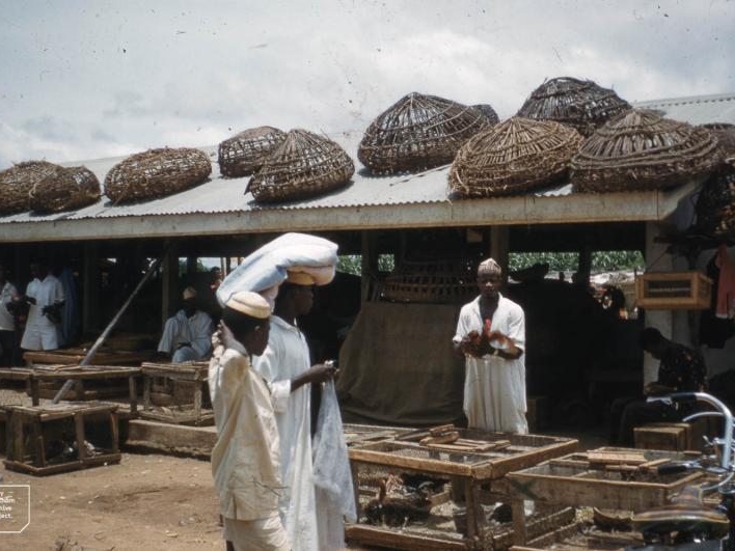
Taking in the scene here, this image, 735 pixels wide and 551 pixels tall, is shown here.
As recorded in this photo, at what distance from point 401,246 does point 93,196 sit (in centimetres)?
526

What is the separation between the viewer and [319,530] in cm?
464

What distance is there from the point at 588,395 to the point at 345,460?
6.96m

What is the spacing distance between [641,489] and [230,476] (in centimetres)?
252

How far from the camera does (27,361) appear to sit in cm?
1364

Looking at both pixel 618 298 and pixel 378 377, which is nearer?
pixel 378 377

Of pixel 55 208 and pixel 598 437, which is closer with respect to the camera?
pixel 598 437

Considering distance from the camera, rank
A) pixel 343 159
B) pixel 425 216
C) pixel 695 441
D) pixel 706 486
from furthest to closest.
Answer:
pixel 343 159, pixel 425 216, pixel 695 441, pixel 706 486

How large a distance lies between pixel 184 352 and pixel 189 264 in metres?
8.33

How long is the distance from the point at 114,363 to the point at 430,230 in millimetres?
5094

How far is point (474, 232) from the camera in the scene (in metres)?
10.3

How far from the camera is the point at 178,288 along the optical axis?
1363 centimetres

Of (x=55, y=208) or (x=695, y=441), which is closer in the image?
(x=695, y=441)

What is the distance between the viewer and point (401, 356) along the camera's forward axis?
32.8 ft

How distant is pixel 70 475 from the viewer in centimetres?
895

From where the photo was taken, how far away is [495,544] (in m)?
5.80

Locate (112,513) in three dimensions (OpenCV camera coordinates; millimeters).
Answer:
(-2078, 1938, 7540)

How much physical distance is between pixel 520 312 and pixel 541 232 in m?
5.45

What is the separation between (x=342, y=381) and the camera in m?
10.5

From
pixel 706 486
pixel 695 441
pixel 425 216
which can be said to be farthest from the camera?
pixel 425 216

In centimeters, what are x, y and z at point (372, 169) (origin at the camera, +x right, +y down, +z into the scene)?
(6, -129, 1122)

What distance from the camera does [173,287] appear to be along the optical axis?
13392 mm

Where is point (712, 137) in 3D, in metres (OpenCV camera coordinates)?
(3.01, -1.21, 8.01)
